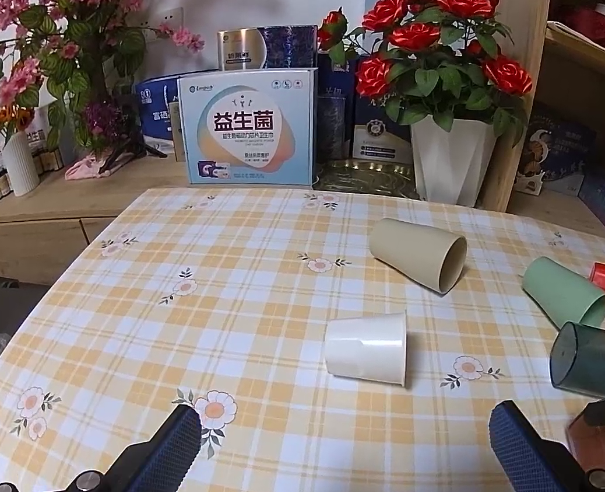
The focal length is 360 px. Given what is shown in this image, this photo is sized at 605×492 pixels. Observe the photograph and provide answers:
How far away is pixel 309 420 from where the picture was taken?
0.267 meters

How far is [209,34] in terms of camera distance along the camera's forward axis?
839mm

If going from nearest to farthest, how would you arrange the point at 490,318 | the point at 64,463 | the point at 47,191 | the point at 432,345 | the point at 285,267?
the point at 64,463, the point at 432,345, the point at 490,318, the point at 285,267, the point at 47,191

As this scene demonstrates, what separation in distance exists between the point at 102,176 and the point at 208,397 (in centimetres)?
82.1

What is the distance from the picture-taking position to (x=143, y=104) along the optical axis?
0.873m

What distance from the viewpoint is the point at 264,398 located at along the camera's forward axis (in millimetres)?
286

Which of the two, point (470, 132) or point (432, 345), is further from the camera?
point (470, 132)

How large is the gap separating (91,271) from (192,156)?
1.167 feet

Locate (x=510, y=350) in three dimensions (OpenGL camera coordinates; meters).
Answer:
(0.217, -0.104, -0.319)

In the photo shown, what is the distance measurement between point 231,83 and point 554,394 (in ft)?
2.297

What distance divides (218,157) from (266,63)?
22.9 centimetres

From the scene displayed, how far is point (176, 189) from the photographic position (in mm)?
669

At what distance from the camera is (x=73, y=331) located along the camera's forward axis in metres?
0.355

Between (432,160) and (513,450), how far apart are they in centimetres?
57.7

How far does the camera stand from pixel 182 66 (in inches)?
35.39

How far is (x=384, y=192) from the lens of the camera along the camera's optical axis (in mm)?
696

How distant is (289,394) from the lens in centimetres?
29.0

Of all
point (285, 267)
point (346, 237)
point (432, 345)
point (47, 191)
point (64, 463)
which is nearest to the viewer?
point (64, 463)

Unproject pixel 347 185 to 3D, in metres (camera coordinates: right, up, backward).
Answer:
(0.089, 0.123, -0.718)

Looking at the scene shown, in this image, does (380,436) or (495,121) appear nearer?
(380,436)

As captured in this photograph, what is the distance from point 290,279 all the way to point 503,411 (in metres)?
0.343

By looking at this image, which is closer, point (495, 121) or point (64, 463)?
point (64, 463)

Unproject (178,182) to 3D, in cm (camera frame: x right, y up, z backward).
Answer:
(-28.2, 14.8, -77.6)
